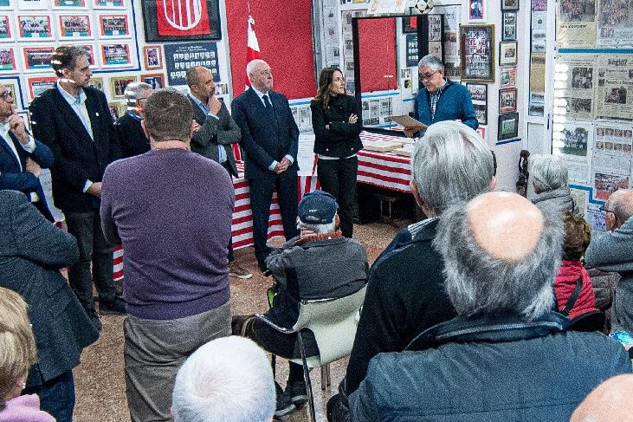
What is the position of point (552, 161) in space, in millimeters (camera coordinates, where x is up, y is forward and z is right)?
(214, 3005, 1038)

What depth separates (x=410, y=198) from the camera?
731cm

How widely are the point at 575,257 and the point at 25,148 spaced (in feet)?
11.0

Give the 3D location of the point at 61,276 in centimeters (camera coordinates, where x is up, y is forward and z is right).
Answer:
(-23, 257, -85)

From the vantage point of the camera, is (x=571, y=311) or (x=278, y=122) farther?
(x=278, y=122)

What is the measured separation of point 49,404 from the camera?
8.36ft

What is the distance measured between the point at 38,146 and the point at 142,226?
86.1 inches

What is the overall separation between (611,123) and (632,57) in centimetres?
41

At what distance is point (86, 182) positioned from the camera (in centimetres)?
480

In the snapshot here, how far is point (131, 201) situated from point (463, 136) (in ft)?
4.24

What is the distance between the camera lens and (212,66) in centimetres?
936

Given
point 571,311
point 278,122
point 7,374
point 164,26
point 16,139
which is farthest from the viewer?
point 164,26

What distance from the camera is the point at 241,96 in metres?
5.82

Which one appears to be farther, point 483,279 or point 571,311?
point 571,311

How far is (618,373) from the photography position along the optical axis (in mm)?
1235

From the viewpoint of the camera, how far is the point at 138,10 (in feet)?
28.6

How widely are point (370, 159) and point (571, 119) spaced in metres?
2.80

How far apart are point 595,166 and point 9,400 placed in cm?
387

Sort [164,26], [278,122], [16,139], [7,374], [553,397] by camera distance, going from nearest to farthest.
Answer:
[553,397] → [7,374] → [16,139] → [278,122] → [164,26]

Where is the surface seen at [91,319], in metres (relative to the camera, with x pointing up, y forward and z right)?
(-0.39, 2.64, -0.78)

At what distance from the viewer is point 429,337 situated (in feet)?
4.56

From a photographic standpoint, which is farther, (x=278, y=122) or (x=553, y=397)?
(x=278, y=122)

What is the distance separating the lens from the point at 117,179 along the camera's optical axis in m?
2.78
